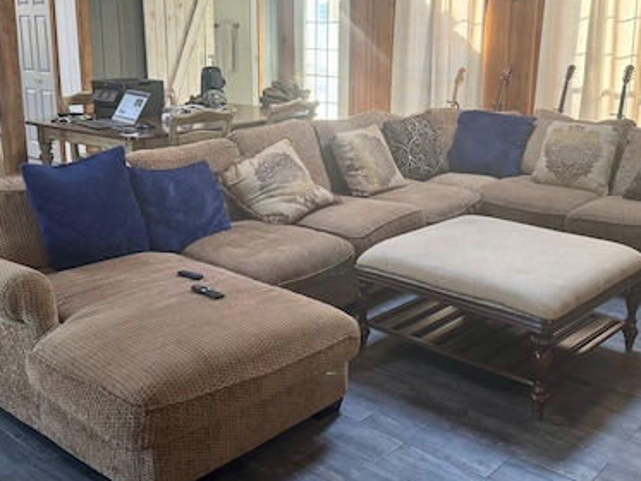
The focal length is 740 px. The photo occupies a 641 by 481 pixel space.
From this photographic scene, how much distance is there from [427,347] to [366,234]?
71 centimetres

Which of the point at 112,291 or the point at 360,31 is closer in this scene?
the point at 112,291

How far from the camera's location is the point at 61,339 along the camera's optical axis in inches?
90.8

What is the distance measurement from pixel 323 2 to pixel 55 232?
6.23m

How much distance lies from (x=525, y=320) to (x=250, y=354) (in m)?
1.06

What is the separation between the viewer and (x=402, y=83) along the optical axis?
7.79 metres

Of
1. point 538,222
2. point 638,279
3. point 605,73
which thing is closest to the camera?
point 638,279

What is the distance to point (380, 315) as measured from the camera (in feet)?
11.4

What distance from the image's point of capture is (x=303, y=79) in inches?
345

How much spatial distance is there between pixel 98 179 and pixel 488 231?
5.73 feet

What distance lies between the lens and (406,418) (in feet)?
9.21

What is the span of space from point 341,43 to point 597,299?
6.04 m

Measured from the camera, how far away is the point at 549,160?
457cm

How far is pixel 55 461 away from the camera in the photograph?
8.29ft

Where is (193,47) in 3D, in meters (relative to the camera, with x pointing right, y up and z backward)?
(-1.42, 2.16, -8.11)

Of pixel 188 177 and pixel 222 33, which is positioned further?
pixel 222 33

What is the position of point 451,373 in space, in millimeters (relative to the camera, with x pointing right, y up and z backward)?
(554, -559, -3169)

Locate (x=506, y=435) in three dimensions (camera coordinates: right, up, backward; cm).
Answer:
(66, -69, -269)

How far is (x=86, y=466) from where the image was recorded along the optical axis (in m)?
2.48

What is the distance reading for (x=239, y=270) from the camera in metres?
3.12

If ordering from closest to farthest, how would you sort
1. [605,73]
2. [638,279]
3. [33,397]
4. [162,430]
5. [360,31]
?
[162,430]
[33,397]
[638,279]
[605,73]
[360,31]

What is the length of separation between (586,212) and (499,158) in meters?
0.93

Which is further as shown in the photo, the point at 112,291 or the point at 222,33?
the point at 222,33
